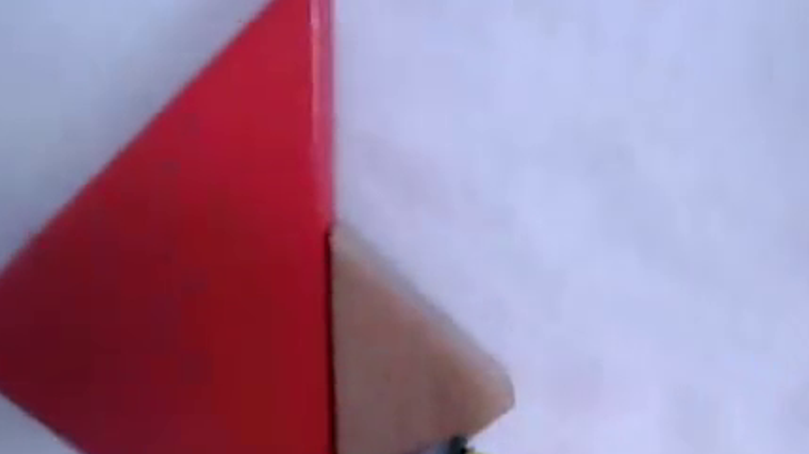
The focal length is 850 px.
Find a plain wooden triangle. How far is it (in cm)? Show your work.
Position in the image: (404, 366)
Edge pixels: (335, 361), (491, 356)
Apparent size = √((491 - 335)² + (361 - 356)²) = 156 px
Physical size ≈ 2.0 cm
Depth = focal length × physical size / apparent size = 850 × 2.0 / 156 = 10.9 cm
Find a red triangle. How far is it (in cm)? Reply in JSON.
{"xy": [176, 306], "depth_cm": 10.6}
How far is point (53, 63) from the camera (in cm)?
9.8
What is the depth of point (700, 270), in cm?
10.9
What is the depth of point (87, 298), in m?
0.105
